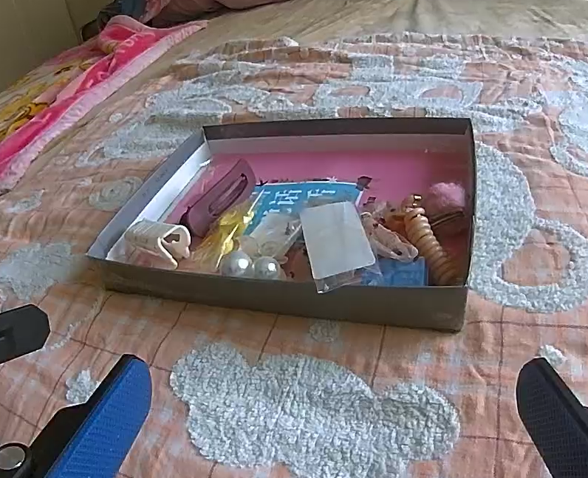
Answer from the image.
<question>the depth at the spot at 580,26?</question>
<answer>0.719 m</answer>
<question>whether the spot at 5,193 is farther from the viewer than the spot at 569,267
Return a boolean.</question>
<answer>true</answer>
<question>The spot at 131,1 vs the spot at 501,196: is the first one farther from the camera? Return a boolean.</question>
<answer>true</answer>
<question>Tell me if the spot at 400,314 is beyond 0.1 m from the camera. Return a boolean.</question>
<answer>true</answer>
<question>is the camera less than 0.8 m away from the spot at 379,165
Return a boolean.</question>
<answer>true</answer>
